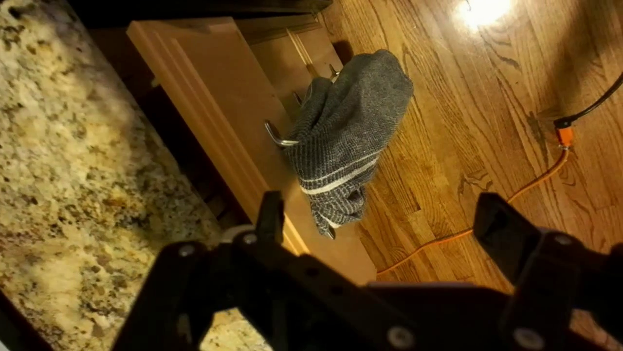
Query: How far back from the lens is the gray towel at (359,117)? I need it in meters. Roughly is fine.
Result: The gray towel at (359,117) sits 0.40 meters from the camera.
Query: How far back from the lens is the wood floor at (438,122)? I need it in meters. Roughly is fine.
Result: The wood floor at (438,122) sits 1.06 meters from the camera.
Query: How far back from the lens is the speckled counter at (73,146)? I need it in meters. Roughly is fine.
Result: The speckled counter at (73,146) sits 0.21 meters from the camera.
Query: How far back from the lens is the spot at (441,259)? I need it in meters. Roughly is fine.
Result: The spot at (441,259) sits 1.23 meters from the camera.
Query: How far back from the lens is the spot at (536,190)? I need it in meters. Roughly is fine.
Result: The spot at (536,190) sits 1.07 meters from the camera.
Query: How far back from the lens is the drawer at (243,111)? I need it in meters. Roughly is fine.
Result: The drawer at (243,111) sits 0.28 meters from the camera.
